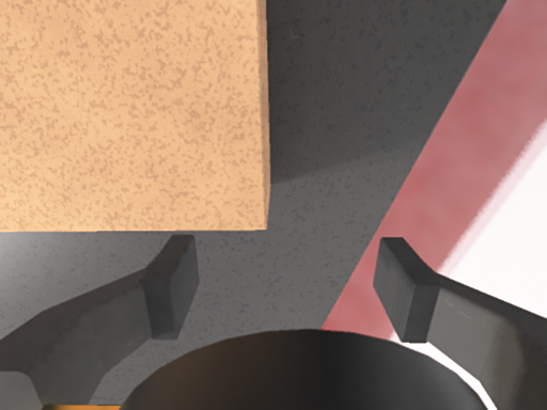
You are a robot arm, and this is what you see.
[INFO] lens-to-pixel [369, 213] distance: 19.2 cm.
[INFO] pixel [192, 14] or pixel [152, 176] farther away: Pixel [152, 176].
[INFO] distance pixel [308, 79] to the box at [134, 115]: 9.4 cm.
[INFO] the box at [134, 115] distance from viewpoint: 11.2 cm.
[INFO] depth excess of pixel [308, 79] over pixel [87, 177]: 3.7 cm.
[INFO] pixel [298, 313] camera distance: 23.0 cm.
